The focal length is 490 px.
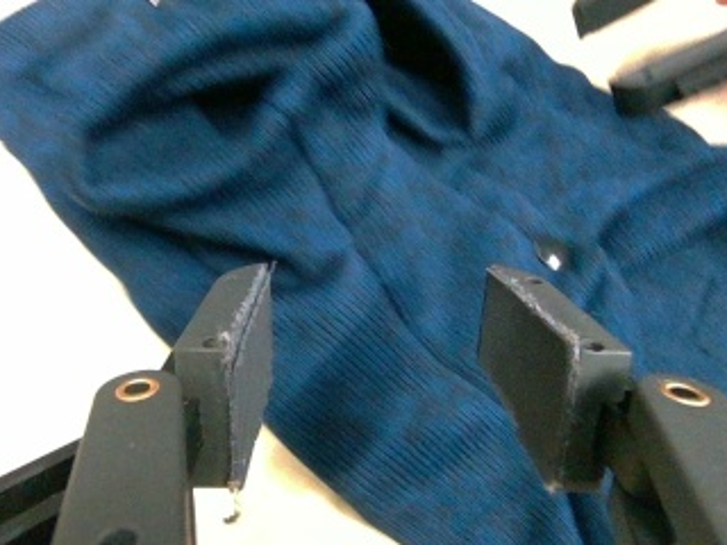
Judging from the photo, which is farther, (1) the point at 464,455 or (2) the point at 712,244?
(2) the point at 712,244

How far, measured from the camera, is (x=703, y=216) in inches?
7.41

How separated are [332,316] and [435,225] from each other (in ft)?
0.167

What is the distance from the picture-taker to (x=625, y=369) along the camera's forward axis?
72mm

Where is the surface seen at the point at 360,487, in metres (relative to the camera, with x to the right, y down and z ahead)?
(-0.001, 0.057, 0.132)

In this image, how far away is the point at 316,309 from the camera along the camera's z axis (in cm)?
13.3

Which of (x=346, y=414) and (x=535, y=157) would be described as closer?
(x=346, y=414)

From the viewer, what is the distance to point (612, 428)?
7.2cm

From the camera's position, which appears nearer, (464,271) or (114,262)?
(114,262)

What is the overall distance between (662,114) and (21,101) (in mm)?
242

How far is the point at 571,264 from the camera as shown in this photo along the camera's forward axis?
16.9 centimetres

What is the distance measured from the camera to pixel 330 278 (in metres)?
0.136

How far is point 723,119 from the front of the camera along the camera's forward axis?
24.7cm

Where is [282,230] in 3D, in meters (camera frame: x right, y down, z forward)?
(-0.022, -0.012, 0.136)

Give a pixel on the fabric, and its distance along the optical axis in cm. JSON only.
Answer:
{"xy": [387, 282], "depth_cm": 14.4}

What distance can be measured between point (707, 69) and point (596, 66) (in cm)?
6.8

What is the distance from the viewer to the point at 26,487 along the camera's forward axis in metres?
0.059

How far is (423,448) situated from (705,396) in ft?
0.263
